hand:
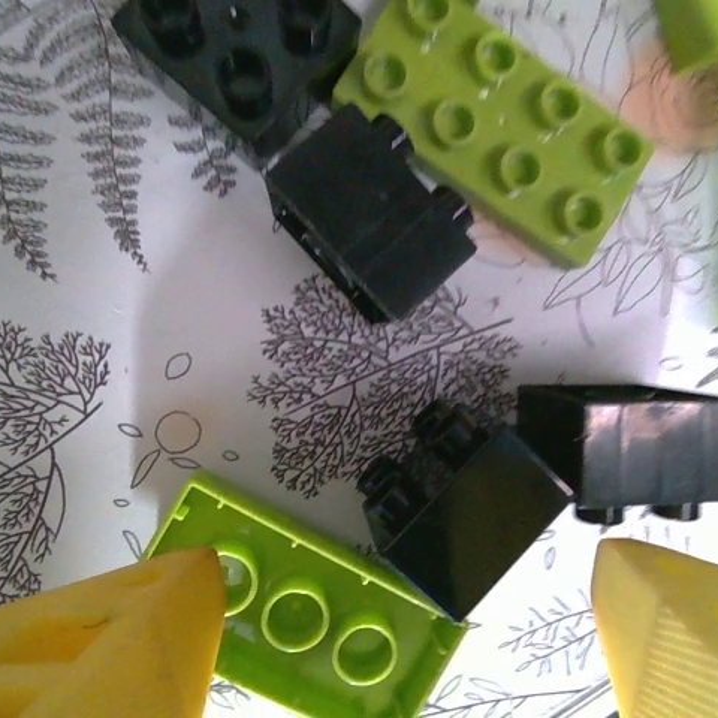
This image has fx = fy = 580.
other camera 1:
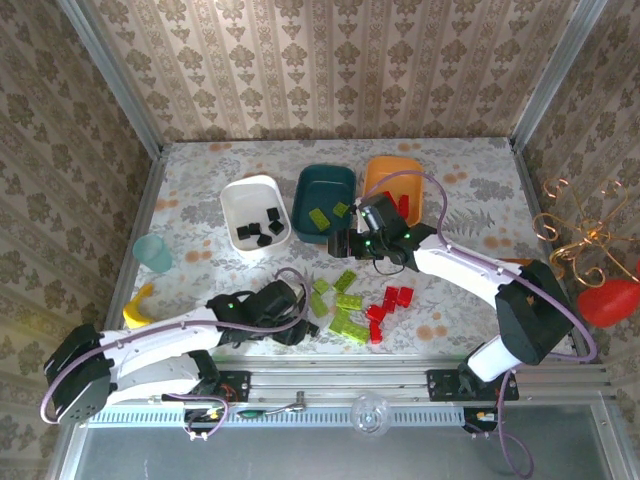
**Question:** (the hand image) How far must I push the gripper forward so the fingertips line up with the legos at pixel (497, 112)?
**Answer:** Approximately 2.3 in.

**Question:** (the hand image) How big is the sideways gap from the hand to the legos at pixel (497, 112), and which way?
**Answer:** Right: 0.7 in.

